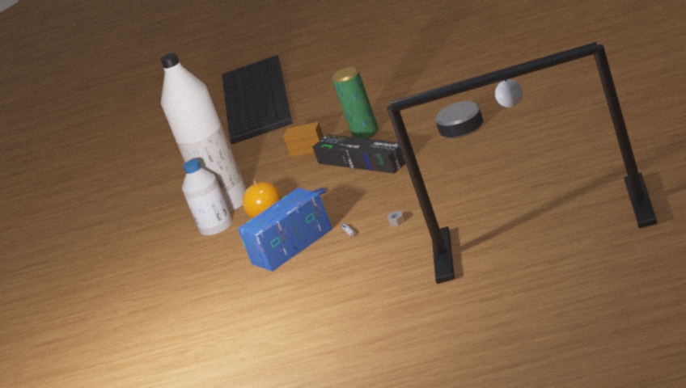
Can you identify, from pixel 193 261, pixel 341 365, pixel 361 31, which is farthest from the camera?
pixel 361 31

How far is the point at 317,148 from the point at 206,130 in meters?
0.23

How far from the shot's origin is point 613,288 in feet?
8.61

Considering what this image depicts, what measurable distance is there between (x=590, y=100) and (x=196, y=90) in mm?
712

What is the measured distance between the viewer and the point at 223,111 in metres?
3.69

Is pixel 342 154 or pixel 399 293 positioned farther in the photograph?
pixel 342 154

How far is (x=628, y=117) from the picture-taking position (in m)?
3.09

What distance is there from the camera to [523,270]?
9.026 feet

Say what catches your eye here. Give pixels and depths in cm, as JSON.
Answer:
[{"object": "nut", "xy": [395, 218], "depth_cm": 300.4}]

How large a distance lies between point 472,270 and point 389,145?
1.546 feet

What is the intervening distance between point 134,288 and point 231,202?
0.26m

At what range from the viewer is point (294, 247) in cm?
302.7

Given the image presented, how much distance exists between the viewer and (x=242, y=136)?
11.549ft

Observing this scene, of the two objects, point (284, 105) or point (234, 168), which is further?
point (284, 105)

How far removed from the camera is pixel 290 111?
3.56m

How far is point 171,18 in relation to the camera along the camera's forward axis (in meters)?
4.30

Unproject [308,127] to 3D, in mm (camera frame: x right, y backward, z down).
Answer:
(-66, -3366, -128)

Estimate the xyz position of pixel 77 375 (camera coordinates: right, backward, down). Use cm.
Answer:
(-43.9, -290.9, 30.0)
